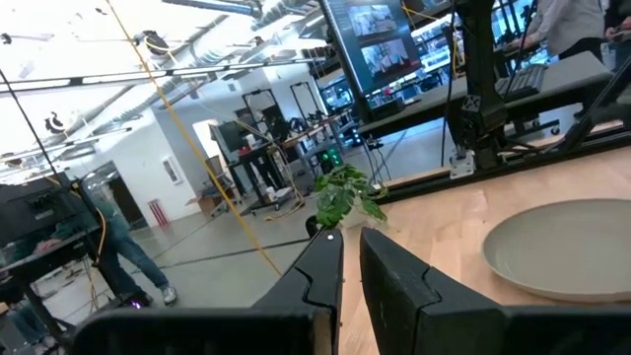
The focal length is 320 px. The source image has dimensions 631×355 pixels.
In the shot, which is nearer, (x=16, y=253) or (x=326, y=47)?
(x=16, y=253)

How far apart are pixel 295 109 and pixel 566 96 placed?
4429 mm

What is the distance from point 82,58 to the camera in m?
3.81

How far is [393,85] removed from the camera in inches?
53.12

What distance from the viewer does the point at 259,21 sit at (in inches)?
188.45

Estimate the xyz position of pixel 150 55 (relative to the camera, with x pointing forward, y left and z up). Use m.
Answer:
(4.356, 2.308, 1.719)

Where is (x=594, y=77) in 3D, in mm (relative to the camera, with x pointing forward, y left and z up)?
(893, -781, 292)

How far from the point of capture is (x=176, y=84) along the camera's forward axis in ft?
16.02

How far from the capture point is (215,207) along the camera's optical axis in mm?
5441

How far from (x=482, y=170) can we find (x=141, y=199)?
224.86 inches

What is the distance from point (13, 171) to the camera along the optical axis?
3708 millimetres

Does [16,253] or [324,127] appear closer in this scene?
[16,253]

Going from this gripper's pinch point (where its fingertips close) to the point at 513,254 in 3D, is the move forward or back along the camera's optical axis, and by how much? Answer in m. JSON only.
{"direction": "forward", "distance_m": 0.298}

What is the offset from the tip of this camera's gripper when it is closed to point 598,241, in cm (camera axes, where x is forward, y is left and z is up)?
(26.3, -32.1, -5.2)

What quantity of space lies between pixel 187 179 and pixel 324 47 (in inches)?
124.30

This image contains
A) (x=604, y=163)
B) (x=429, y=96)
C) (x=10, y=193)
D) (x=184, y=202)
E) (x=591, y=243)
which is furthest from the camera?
(x=184, y=202)

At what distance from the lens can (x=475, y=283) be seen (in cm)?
39.9

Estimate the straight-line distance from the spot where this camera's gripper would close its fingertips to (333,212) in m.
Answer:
0.58

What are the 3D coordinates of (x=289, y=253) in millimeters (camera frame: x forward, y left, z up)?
(2803, 251, -643)

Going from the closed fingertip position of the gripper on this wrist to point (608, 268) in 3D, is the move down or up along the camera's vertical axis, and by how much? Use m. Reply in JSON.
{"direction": "down", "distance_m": 0.074}

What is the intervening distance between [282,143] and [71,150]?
10.178ft

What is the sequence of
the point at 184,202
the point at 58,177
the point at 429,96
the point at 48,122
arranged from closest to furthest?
the point at 429,96, the point at 58,177, the point at 48,122, the point at 184,202

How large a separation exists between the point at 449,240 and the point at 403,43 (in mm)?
1202

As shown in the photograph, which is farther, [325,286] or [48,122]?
[48,122]

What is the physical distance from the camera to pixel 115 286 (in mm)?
2456

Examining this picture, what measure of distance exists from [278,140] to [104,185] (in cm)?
300.2

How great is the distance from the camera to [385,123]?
4.011ft
